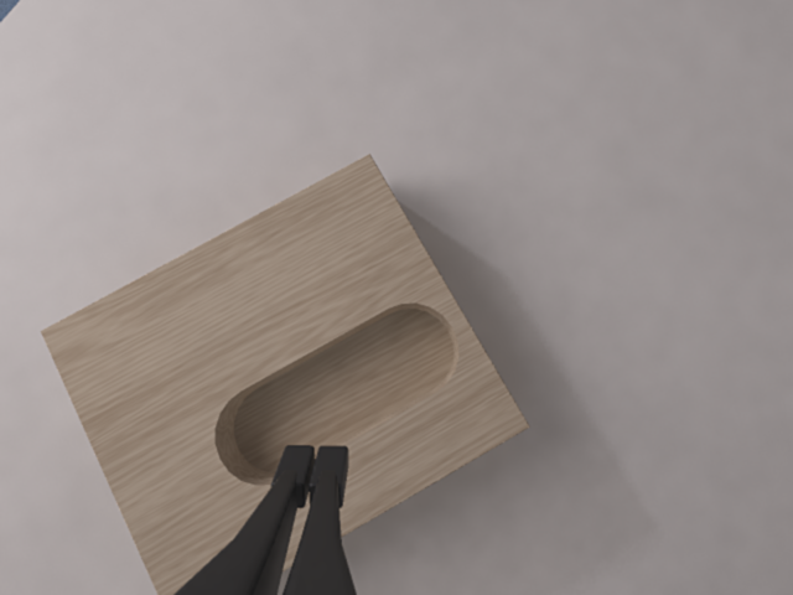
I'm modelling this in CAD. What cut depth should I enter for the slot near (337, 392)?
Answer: 23 mm
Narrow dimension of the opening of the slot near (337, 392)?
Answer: 44 mm
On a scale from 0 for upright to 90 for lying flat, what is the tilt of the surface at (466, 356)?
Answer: 90 degrees
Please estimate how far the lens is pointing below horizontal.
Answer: 82 degrees
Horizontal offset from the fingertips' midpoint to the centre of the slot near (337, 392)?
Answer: 14 mm
